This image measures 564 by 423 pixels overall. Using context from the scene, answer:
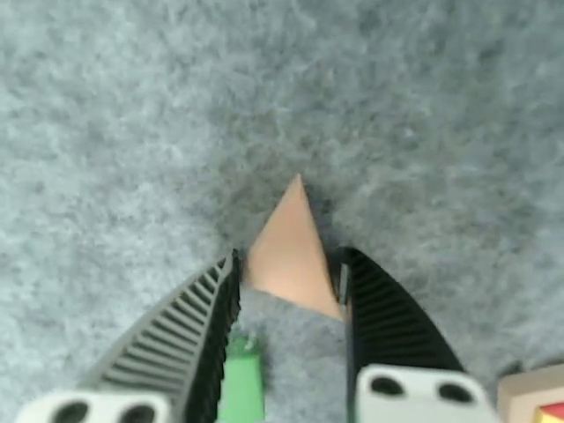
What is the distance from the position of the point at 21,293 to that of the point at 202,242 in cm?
6.4

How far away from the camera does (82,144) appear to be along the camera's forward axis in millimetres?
110

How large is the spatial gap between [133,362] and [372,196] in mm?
76

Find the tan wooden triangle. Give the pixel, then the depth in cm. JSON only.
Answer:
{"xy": [291, 239], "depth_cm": 11.3}

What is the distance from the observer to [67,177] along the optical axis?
0.114 meters

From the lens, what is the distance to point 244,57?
10.0cm

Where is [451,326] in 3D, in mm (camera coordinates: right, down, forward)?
(62, 42, 140)

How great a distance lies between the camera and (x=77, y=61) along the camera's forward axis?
99 mm

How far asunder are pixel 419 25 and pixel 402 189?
43 mm

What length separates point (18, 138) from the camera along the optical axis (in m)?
0.109

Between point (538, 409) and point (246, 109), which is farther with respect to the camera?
point (538, 409)

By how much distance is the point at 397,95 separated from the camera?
0.104 m

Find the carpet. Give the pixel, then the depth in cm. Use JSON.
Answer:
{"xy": [423, 106], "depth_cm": 10.6}

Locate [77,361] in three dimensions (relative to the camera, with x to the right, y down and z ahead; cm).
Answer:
(-7.2, 5.7, 14.8)

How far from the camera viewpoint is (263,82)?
10.3cm

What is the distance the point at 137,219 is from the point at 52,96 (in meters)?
0.040

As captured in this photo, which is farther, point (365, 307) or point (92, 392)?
point (365, 307)

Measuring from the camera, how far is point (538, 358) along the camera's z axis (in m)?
0.146

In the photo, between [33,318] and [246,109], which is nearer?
[246,109]
